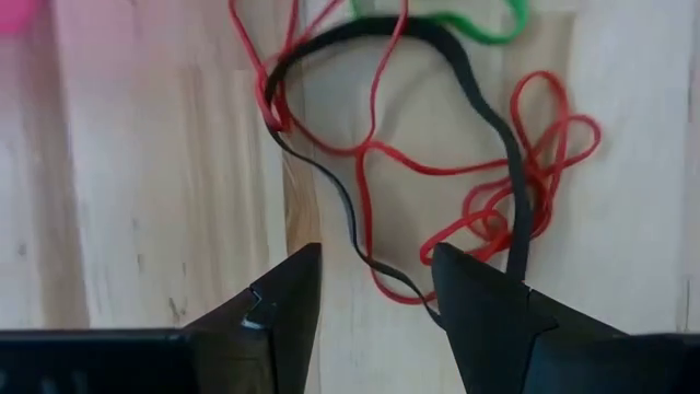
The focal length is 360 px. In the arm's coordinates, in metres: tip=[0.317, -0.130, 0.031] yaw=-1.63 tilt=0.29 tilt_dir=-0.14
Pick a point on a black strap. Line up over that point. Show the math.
Black strap: at (375, 26)
Where the gripper would land: (374, 238)
Gap right in the picture ≈ 0.000 m
Gap up in the picture ≈ 0.087 m
Picture right, in the arm's axes = (cos(yaw), sin(yaw)) = (cos(-1.63), sin(-1.63)) = (-0.059, -0.998)
Picture up, in the arm's axes = (-sin(yaw), cos(yaw)) = (0.998, -0.059)
Move = gap right × picture right + gap up × picture up = 0.000 × (-0.059, -0.998) + 0.087 × (0.998, -0.059) = (0.087, -0.005) m
Target = tip + move = (0.317, -0.130) + (0.087, -0.005) = (0.404, -0.135) m
Length of the move = √(0.087² + (-0.005)²) = 0.087 m
Lined up before moving (within 0.02 m)? 0.087 ≥ 0.02, so no
